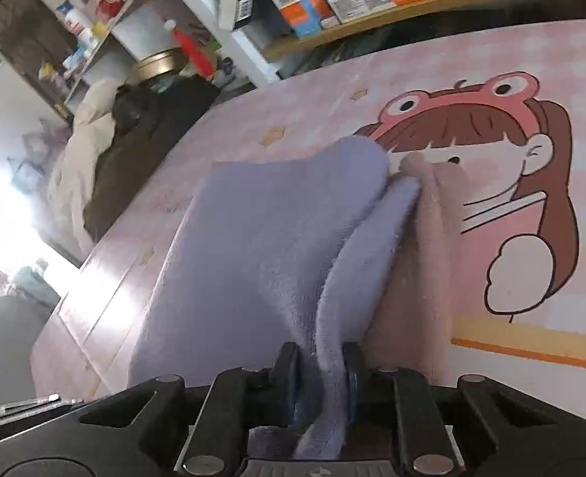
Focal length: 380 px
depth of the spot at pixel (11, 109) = 207.9 cm
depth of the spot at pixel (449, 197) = 21.2 cm
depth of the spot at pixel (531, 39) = 27.0 cm
